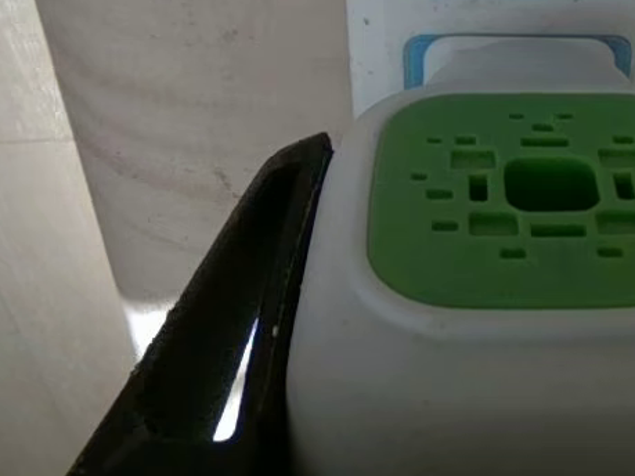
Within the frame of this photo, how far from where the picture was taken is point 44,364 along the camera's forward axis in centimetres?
151.5

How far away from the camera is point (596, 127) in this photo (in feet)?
0.303

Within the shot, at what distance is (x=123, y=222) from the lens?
217 millimetres

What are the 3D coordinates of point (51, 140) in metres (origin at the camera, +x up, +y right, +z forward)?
(0.130, -0.343, 1.233)

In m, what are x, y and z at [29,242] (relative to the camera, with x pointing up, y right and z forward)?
(-0.005, -0.407, 1.358)

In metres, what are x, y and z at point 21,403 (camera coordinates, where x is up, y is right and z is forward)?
(-0.275, -0.486, 1.584)

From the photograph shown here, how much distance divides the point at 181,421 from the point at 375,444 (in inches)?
0.70

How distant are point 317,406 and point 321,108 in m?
0.111

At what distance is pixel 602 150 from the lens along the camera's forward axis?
8.9 cm

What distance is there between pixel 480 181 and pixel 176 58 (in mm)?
108

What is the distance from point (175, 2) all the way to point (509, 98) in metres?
0.094

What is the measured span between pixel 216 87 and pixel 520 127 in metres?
0.101

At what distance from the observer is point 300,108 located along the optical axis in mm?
182

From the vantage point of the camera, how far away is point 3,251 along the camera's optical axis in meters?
1.378

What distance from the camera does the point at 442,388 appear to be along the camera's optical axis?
7.4cm

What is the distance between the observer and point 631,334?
0.239ft

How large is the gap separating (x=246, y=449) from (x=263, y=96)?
4.56 inches

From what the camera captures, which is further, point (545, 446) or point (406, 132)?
point (406, 132)

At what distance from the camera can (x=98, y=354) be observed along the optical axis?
1.482 m
